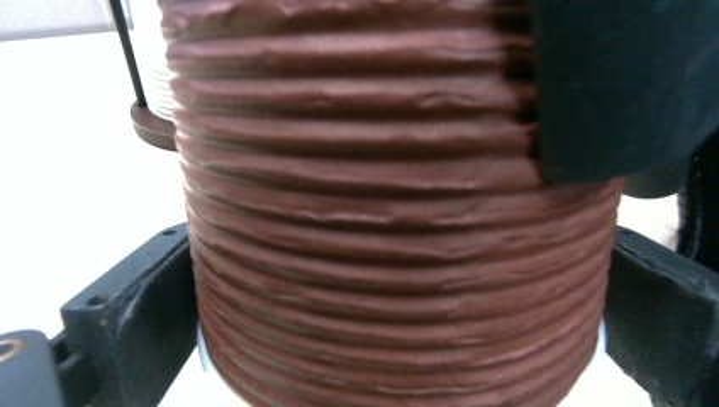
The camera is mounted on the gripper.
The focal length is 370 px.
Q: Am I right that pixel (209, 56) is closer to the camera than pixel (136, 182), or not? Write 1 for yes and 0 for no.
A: 1
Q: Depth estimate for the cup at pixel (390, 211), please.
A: Approx. 46 mm.
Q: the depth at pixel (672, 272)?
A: Approx. 62 mm.
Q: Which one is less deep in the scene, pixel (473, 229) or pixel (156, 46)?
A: Pixel (473, 229).
